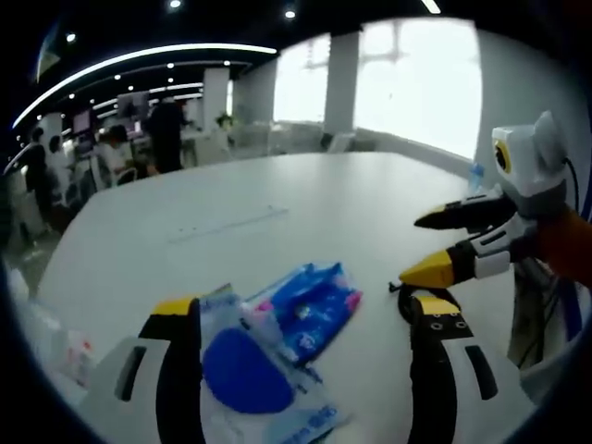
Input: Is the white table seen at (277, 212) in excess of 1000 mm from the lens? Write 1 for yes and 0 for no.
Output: 0
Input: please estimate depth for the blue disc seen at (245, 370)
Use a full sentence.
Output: By my estimate, the blue disc seen at (245, 370) is 148 mm from the camera.
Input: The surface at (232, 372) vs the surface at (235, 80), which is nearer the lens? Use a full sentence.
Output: In the comparison between the surface at (232, 372) and the surface at (235, 80), the closer to the camera is the surface at (232, 372).
